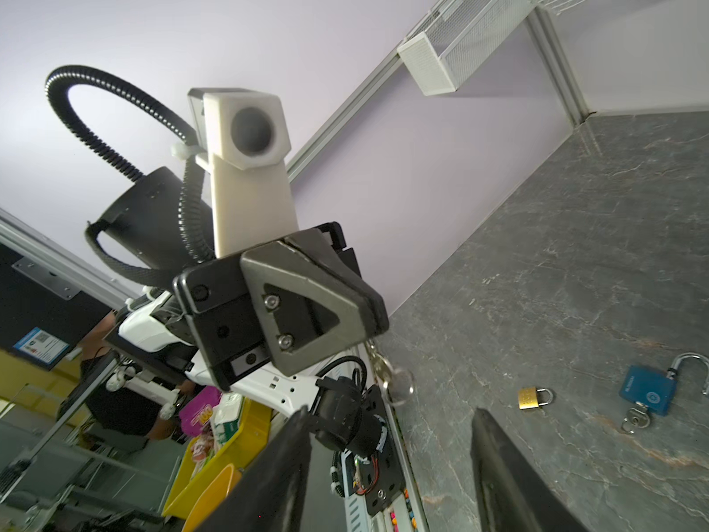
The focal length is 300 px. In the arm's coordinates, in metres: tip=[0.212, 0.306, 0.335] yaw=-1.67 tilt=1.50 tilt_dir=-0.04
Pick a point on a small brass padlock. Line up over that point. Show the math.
Small brass padlock: at (528, 396)
Going straight down, the gripper lands: below the picture
Gap right in the picture ≈ -0.027 m
Gap up in the picture ≈ 0.184 m
Picture right, in the arm's axes = (cos(yaw), sin(yaw)) = (cos(-1.67), sin(-1.67)) = (-0.099, -0.995)
Picture up, in the arm's axes = (-sin(yaw), cos(yaw)) = (0.995, -0.099)
Move = gap right · picture right + gap up · picture up = -0.027 · (-0.099, -0.995) + 0.184 · (0.995, -0.099) = (0.186, 0.009) m
New position = tip + move = (0.212, 0.306) + (0.186, 0.009) = (0.398, 0.315) m
Distance to move = √(0.186² + 0.009²) = 0.186 m
Lined up already (within 0.02 m)? 0.186 ≥ 0.02, so no
